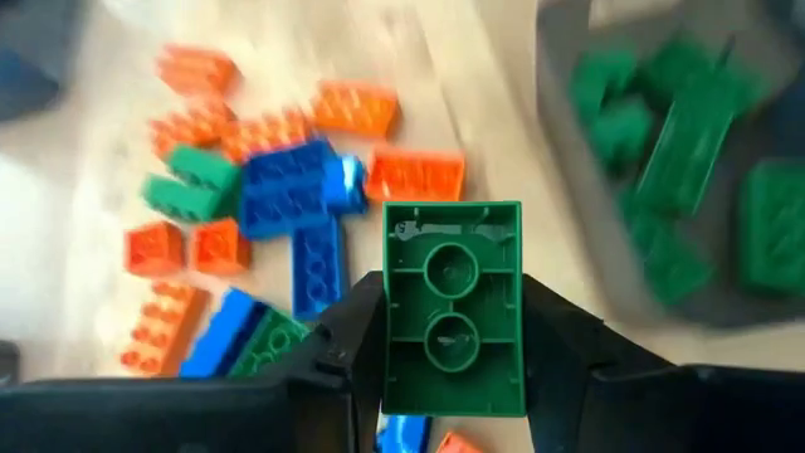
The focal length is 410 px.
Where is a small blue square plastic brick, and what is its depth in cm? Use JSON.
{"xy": [342, 189], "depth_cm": 26.9}
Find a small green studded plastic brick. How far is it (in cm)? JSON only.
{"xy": [450, 240], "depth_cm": 9.9}
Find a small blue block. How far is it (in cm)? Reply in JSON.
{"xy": [404, 425], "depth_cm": 21.5}
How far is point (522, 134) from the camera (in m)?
0.294
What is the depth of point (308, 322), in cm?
25.9
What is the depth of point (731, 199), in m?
0.249
